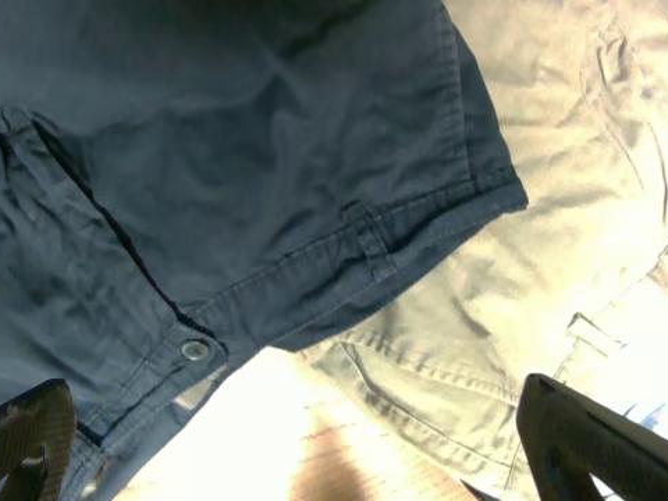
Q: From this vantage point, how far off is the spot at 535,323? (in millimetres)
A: roughly 279 mm
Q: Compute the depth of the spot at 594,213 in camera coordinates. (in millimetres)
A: roughly 273 mm
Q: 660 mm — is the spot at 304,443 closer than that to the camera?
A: yep
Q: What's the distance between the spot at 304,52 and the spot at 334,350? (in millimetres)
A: roughly 159 mm
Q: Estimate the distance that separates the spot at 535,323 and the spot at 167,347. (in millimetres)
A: roughly 210 mm
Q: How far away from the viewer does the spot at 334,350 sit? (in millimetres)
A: roughly 259 mm
